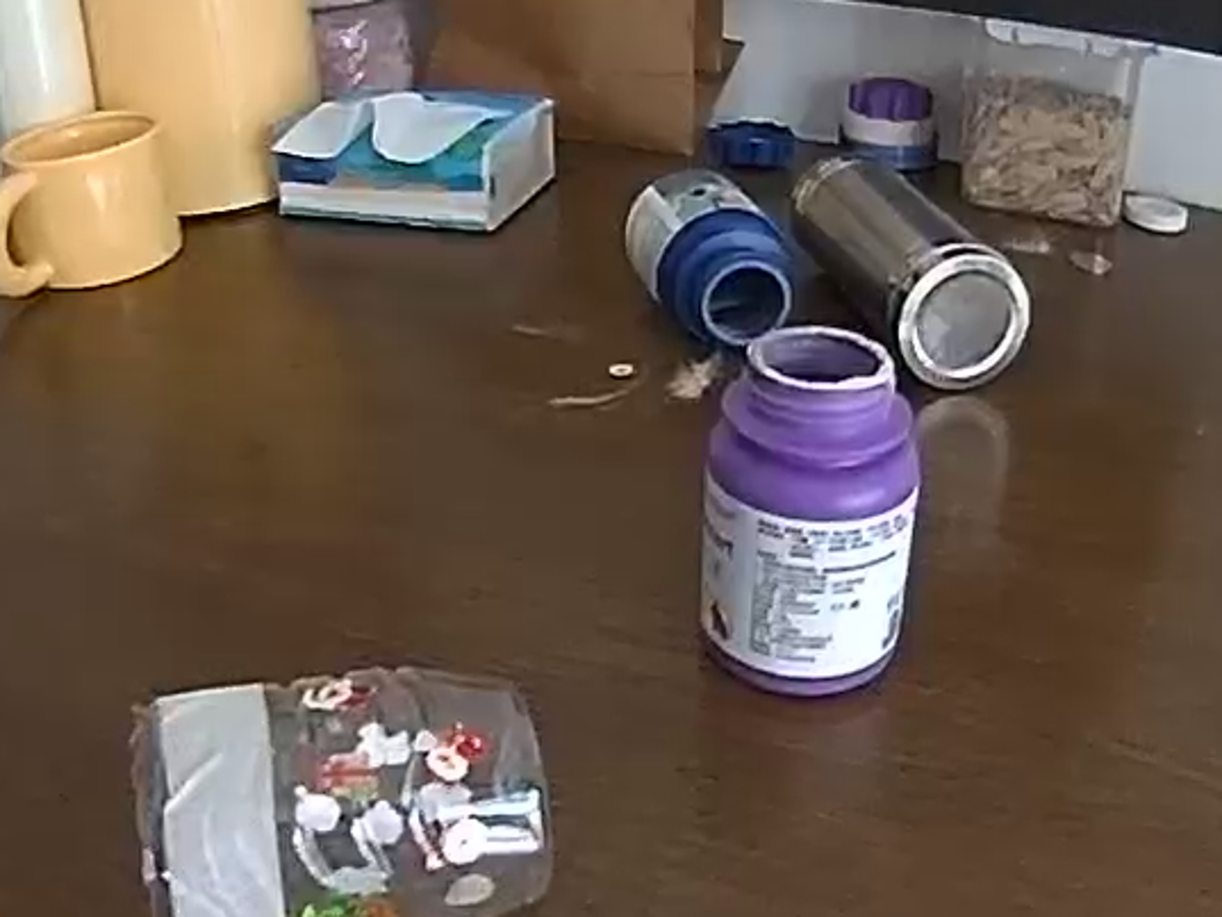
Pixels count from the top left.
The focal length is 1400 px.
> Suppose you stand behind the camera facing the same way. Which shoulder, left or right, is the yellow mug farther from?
Right
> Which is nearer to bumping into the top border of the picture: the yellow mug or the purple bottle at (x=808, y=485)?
The yellow mug
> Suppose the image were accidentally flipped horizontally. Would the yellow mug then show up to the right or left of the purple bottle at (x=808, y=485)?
Right
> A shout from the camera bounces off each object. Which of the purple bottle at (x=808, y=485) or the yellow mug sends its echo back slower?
The yellow mug
